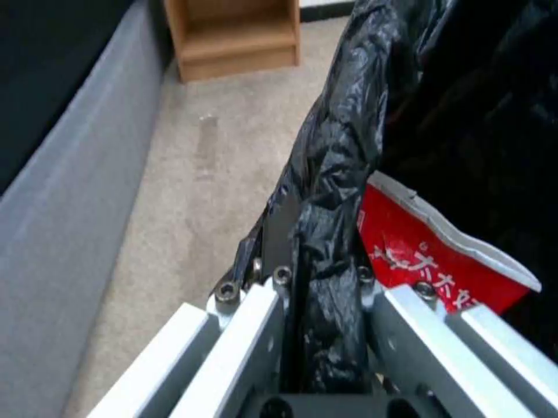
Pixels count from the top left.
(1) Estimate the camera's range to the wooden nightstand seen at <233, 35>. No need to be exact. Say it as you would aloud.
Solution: ninety-six centimetres
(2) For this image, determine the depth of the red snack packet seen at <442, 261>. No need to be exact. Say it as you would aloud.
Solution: twenty-three centimetres
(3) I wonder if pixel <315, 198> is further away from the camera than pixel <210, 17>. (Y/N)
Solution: N
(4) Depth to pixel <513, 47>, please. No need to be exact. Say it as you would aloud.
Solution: seventeen centimetres
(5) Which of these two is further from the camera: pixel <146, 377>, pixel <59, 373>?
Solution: pixel <59, 373>
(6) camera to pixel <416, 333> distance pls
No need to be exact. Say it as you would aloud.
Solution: seven centimetres
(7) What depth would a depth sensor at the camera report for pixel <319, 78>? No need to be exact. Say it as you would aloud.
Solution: eighty-nine centimetres
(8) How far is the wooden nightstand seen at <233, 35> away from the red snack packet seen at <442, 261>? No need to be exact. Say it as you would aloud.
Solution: ninety-two centimetres
